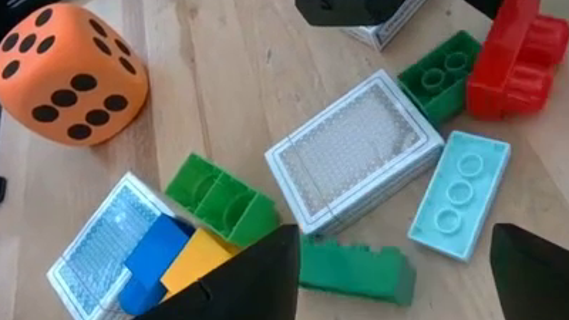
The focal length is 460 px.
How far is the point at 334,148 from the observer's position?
10.44 inches

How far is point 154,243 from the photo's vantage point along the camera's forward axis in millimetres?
285

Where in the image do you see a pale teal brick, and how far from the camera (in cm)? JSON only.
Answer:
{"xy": [458, 194], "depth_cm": 22.5}

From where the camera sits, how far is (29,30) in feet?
1.201

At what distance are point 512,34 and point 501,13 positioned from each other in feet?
0.053

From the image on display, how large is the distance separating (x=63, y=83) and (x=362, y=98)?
217 millimetres

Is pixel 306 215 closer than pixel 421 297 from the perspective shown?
No

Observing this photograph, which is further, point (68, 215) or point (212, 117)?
point (68, 215)

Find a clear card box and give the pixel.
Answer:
(354, 160)

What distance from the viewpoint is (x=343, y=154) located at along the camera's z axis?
0.856 ft

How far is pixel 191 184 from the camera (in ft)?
0.943

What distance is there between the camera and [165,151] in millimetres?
364

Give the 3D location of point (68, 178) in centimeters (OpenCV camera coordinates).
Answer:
(-17.6, 1.5, 40.7)

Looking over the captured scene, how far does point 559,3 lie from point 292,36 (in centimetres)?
18.5

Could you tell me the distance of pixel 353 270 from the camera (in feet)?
0.708

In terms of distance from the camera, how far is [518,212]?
21.5cm

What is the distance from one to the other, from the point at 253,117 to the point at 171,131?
0.075 meters

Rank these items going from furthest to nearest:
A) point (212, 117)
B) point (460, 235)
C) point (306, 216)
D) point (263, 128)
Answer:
point (212, 117)
point (263, 128)
point (306, 216)
point (460, 235)

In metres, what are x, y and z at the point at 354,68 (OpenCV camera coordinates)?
(0.048, -0.062, 0.307)

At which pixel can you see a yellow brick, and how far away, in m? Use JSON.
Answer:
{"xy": [201, 259], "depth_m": 0.263}

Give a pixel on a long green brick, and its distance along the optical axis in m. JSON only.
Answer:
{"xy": [356, 270], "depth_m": 0.215}
